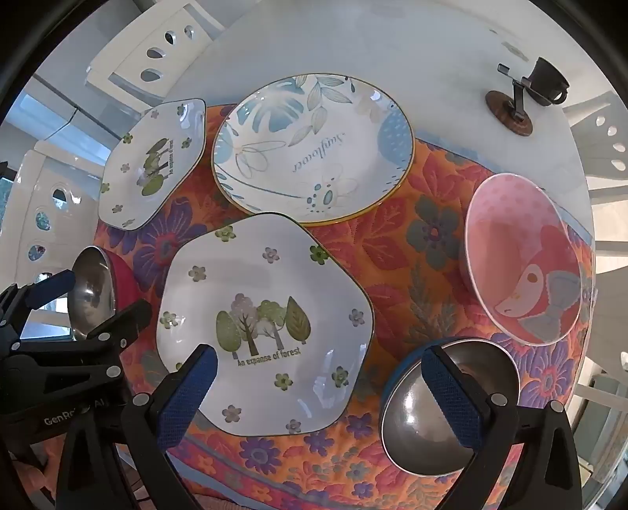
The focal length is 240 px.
distance camera the spot at (310, 162)
Give it in meters. Just the number. -> 0.224
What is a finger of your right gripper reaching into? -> It is reaching into a steel bowl with a blue outside.
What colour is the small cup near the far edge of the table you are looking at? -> Black or very dark brown
Looking at this photo, would you say the round blue-leaf plate near (314, 149) is nearer to the camera than the blue-sided steel bowl near (431, 423)? Answer yes or no. -> No.
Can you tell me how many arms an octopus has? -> An octopus has eight arms.
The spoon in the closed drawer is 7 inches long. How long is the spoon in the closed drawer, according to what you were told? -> 7 inches
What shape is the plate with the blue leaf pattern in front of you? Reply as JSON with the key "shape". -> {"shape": "round"}
